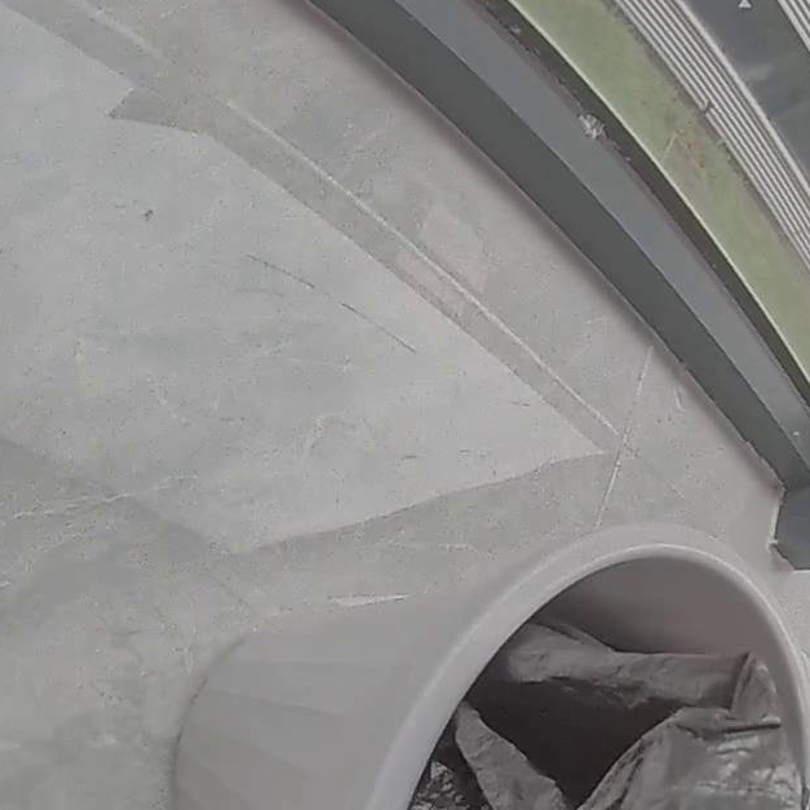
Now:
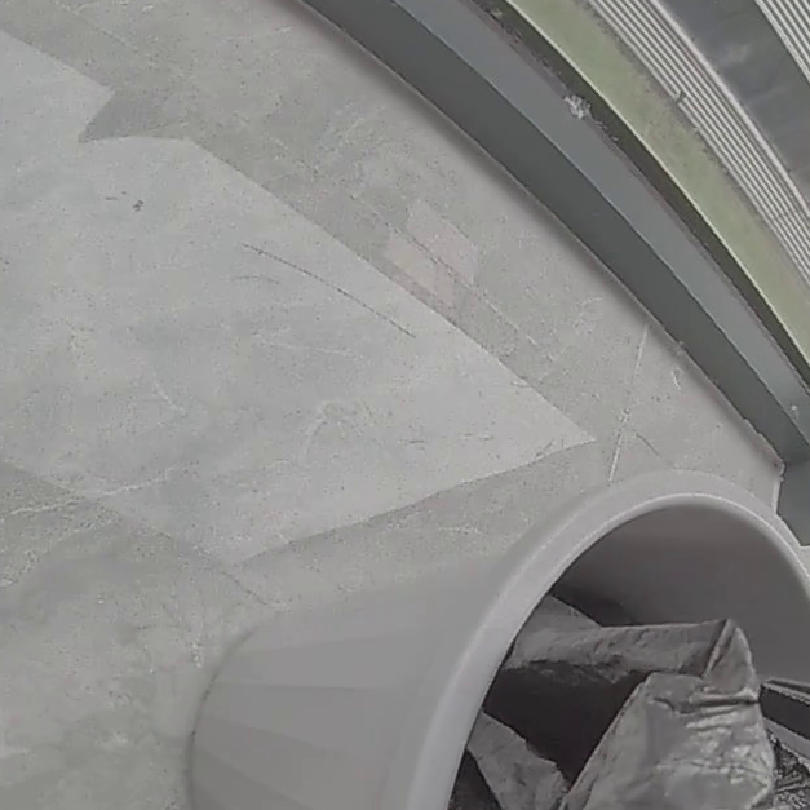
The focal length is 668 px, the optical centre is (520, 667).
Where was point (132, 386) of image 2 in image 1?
[135, 395]
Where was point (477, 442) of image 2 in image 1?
[474, 459]
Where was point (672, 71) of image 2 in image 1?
[688, 94]
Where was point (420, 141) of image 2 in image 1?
[433, 156]
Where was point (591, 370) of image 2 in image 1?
[593, 389]
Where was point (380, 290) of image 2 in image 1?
[385, 305]
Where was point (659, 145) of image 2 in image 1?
[673, 167]
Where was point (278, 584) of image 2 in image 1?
[270, 594]
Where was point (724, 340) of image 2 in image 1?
[728, 363]
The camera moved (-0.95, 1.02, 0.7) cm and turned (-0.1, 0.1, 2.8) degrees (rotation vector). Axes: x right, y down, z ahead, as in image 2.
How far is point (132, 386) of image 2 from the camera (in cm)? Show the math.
In image 1: (135, 395)
Lens distortion: too large to triangulate
Depth ≈ 28.2 cm
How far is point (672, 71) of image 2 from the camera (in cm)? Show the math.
In image 1: (688, 94)
Lens distortion: too large to triangulate
Depth ≈ 39.5 cm
